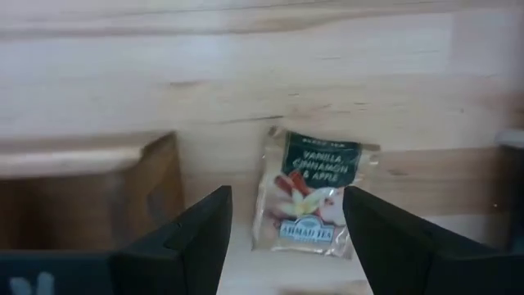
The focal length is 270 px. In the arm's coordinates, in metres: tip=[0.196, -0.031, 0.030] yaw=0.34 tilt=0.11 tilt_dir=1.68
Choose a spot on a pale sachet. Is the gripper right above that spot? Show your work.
Pale sachet: at (315, 192)
Where the gripper would land: (280, 160)
Gap right in the image ≈ 0.021 m
Gap up in the image ≈ -0.019 m
Image right, in the arm's axes = (cos(yaw), sin(yaw)) = (cos(0.34), sin(0.34)) = (0.943, 0.333)
Image up, in the arm's axes = (-sin(yaw), cos(yaw)) = (-0.333, 0.943)
Move = gap right × image right + gap up × image up = 0.021 × (0.943, 0.333) + (-0.019) × (-0.333, 0.943) = (0.026, -0.011) m
Target = tip + move = (0.196, -0.031) + (0.026, -0.011) = (0.222, -0.042) m
Distance to move = √(0.026² + (-0.011)²) = 0.028 m
Lined up (within 0.02 m)? 0.028 ≥ 0.02, so no
